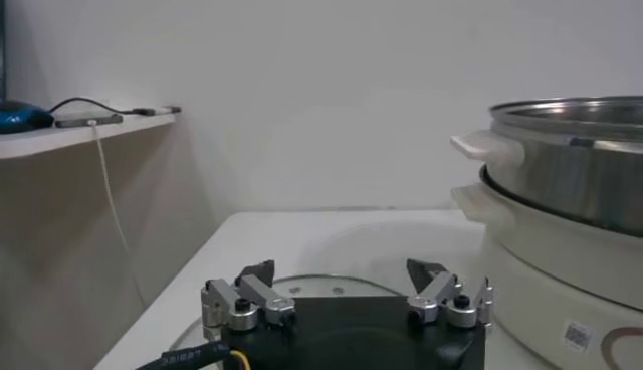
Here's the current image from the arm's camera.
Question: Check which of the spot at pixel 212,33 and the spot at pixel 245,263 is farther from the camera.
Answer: The spot at pixel 212,33.

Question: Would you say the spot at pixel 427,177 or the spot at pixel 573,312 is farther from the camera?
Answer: The spot at pixel 427,177.

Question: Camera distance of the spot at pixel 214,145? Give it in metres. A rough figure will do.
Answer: Roughly 0.66 meters.

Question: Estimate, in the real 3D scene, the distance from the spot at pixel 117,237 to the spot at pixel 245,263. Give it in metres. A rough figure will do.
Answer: Roughly 0.43 meters.

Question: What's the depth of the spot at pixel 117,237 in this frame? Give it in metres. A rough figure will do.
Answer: Roughly 0.75 meters.

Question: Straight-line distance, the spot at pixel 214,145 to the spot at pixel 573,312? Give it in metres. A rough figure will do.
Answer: Roughly 0.61 meters.

